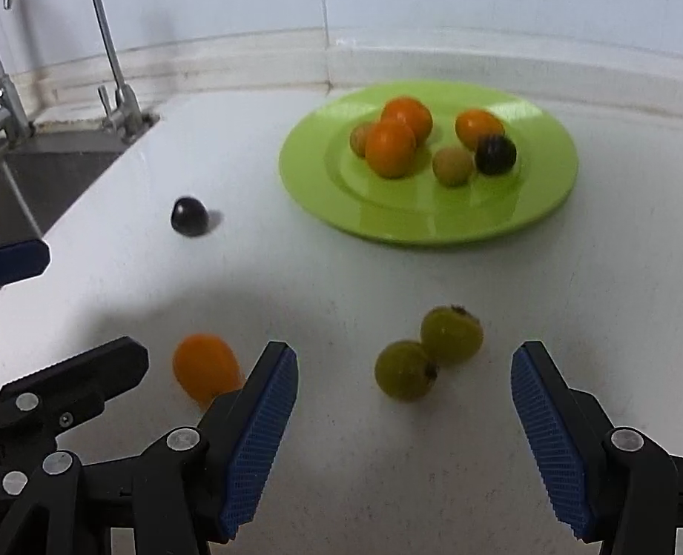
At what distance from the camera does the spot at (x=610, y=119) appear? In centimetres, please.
35.7 cm.
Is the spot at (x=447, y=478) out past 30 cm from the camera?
No.
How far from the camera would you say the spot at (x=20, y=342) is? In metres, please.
0.257 m.
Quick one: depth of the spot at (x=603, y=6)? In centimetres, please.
31.6 cm.
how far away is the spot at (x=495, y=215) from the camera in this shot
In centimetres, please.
26.2 cm.
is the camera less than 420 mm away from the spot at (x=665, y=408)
Yes.
